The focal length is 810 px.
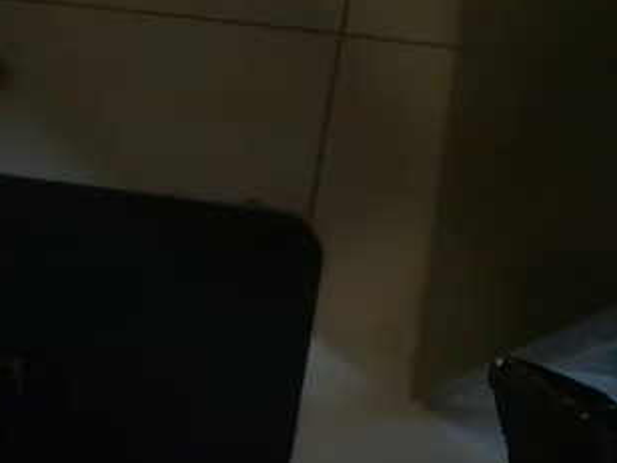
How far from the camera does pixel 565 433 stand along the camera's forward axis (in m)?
0.092

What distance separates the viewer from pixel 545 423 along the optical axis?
9.8cm

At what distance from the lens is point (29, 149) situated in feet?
2.530

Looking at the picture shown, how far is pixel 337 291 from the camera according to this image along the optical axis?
2.315 feet

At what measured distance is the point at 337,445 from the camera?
662 millimetres

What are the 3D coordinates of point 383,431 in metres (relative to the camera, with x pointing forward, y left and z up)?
(0.667, -0.062, -0.166)

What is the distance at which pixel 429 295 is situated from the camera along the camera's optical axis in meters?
0.691

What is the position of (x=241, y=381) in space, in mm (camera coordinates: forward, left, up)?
(676, 56, -127)

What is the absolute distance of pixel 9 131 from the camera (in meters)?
0.777

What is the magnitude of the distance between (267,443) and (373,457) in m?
0.088

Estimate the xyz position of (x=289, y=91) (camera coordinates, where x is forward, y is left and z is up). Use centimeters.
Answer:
(77.9, 1.9, 13.1)

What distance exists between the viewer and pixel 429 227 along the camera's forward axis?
0.726 meters

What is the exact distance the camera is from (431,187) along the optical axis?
740 mm
